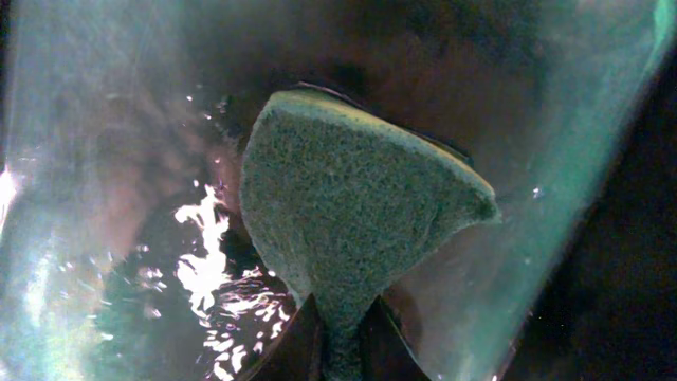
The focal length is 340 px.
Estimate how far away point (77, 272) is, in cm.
10.5
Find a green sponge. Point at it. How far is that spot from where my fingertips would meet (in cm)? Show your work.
Where the fingertips would meet: pixel (337, 312), depth ≈ 9.5 cm
Green sponge: pixel (358, 196), depth ≈ 8.3 cm
Ahead = object depth - fingertip depth = 8.3 - 9.5 = -1.2 cm
Right of the fingertips ≈ 0.5 cm
Down from the fingertips ≈ -3.2 cm
Total distance = sqrt(ahead^2 + right^2 + down^2) = sqrt((-1.2)^2 + 0.5^2 + (-3.2)^2) = 3.5 cm
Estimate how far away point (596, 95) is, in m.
0.105
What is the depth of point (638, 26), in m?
0.101
